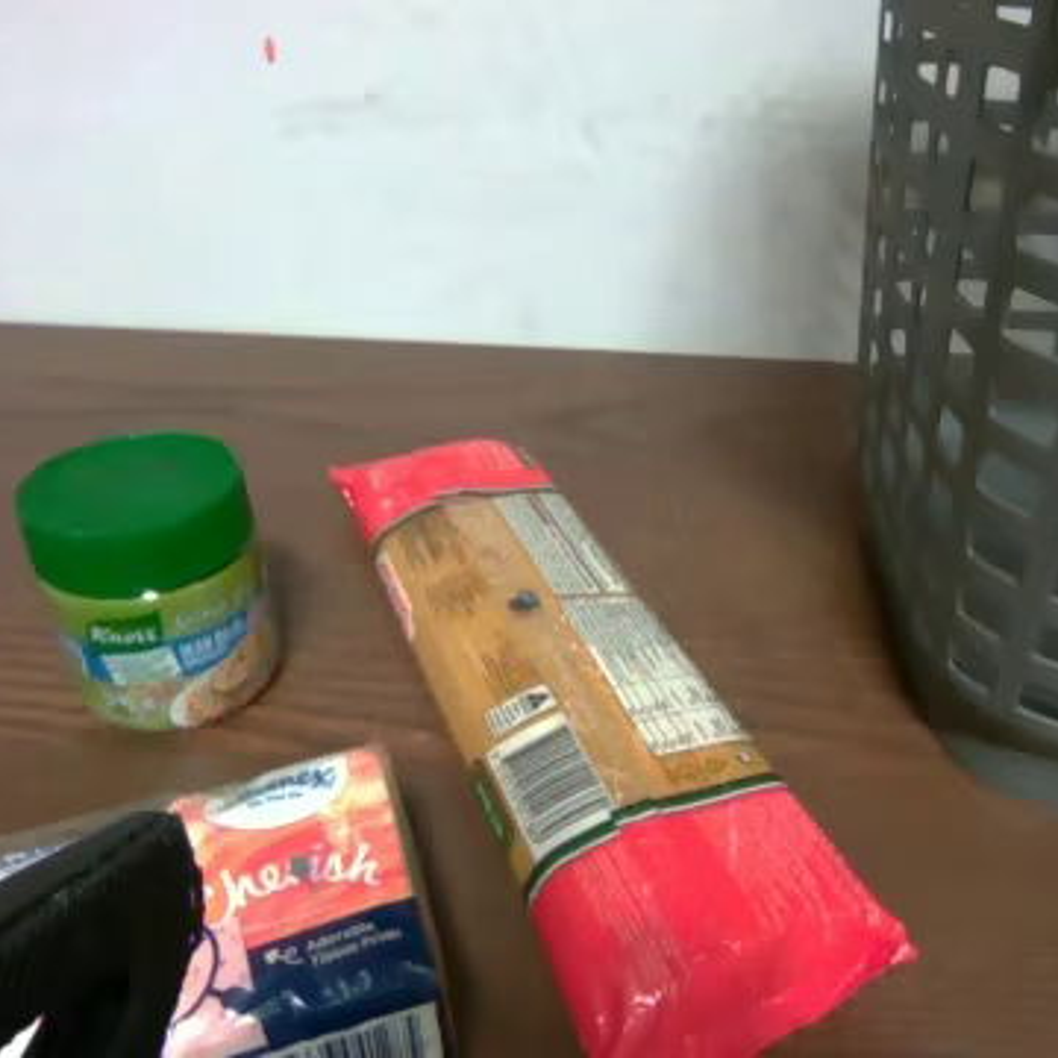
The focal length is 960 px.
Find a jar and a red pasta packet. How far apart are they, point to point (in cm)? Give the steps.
Jar: at (133, 504), depth ~ 29.1 cm
Red pasta packet: at (715, 927), depth ~ 23.9 cm
Difference in the image plane ~ 20.5 cm
Depth difference = 29.1 - 23.9 = 5.2 cm
Straight-line distance = sqrt(difference in the image plane**2 + depth difference**2) = sqrt(20.5**2 + 5.2**2) = 21.1 cm
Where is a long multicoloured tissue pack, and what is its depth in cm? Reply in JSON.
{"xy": [315, 983], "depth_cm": 20.0}
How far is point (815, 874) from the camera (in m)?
0.257
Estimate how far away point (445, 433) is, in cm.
51.2
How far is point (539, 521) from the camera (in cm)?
39.0
